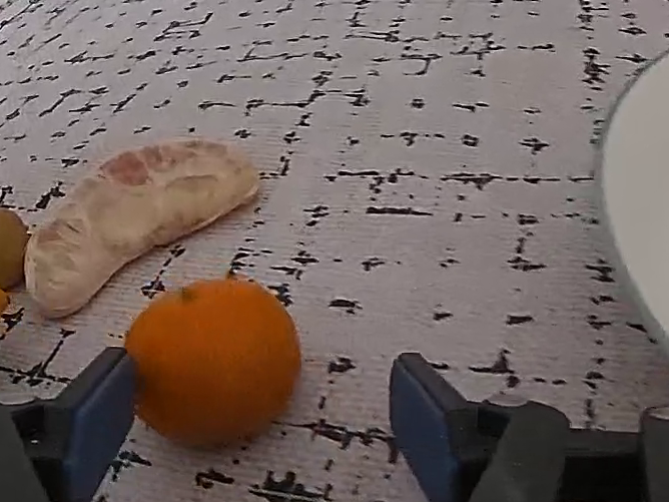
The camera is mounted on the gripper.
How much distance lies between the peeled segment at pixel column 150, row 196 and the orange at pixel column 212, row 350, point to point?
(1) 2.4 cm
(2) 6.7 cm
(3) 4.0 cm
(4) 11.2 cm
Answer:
4
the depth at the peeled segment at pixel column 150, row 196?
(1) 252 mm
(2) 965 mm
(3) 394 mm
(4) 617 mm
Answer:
1
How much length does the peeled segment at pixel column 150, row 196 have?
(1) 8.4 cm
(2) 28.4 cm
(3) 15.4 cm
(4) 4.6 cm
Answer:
1
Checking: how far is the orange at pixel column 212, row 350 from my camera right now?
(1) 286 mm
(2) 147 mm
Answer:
2
